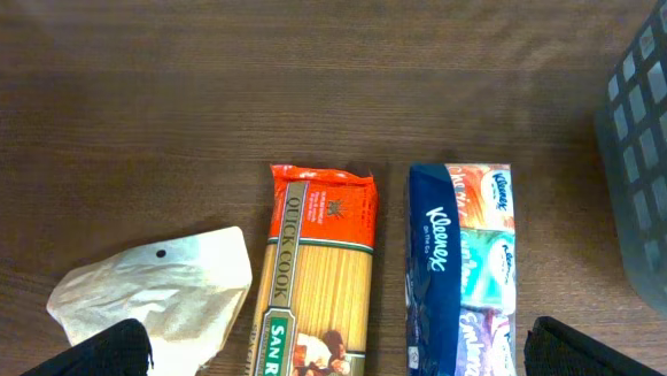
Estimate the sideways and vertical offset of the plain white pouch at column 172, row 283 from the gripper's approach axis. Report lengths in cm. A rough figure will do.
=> To line the gripper up with the plain white pouch at column 172, row 283 in its own frame, it should move 14cm left and 11cm down.
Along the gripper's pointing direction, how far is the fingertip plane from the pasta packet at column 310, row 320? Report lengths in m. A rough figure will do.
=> Something like 0.13m.
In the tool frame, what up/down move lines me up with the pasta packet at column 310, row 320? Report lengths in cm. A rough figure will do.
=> For the arm to point straight at the pasta packet at column 310, row 320, its up/down shift in gripper coordinates is 12cm down.
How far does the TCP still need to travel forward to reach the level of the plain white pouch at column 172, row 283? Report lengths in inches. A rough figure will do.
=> 6in forward.
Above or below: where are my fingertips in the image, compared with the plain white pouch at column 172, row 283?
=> The fingertips appear below the plain white pouch at column 172, row 283 in the image.
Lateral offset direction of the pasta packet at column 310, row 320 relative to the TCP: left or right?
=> Pretty sure it's left.
